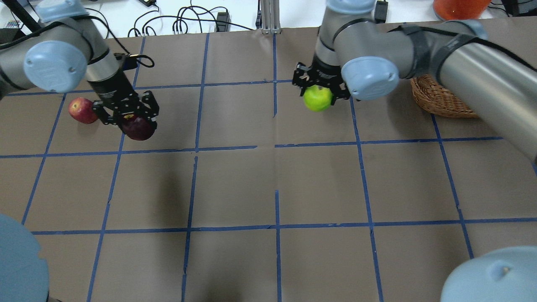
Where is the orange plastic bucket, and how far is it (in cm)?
(455, 10), 109.4 cm
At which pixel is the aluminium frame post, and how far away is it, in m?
(270, 9), 0.974 m
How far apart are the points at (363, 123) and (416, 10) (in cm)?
64.3
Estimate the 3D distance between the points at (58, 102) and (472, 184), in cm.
131.1
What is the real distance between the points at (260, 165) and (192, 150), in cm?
21.4
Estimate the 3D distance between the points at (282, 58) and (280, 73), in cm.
6.7
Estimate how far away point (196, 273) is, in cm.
74.6
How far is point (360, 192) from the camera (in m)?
0.812
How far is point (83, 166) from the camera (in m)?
0.896
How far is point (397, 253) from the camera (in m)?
0.743
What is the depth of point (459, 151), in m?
0.845
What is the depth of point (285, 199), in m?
0.812
